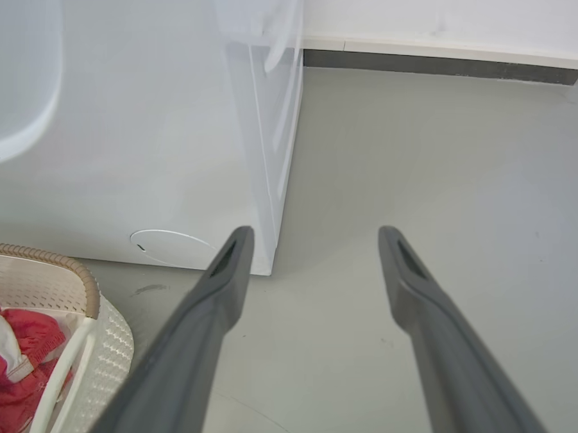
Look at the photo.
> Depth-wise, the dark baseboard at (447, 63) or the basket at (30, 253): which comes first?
That would be the basket.
